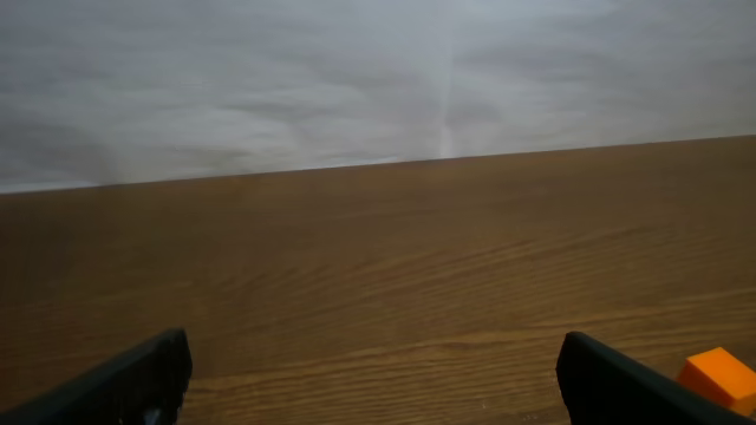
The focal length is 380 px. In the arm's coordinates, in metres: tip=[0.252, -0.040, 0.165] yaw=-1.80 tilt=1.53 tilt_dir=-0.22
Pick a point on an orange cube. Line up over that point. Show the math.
Orange cube: pixel (715, 376)
Going straight down, the gripper lands: below the picture
Gap right in the picture ≈ 0.192 m
Gap up in the picture ≈ 0.083 m
Picture right, in the arm's axes = (cos(yaw), sin(yaw)) = (cos(-1.80), sin(-1.80)) = (-0.227, -0.974)
Picture up, in the arm's axes = (-sin(yaw), cos(yaw)) = (0.974, -0.227)
Move = gap right × picture right + gap up × picture up = 0.192 × (-0.227, -0.974) + 0.083 × (0.974, -0.227) = (0.037, -0.206) m
Goal = tip + move = (0.252, -0.040) + (0.037, -0.206) = (0.289, -0.246) m
Distance to move = √(0.037² + (-0.206)²) = 0.209 m
Lined up to begin with (within 0.02 m)? 0.209 ≥ 0.02, so no
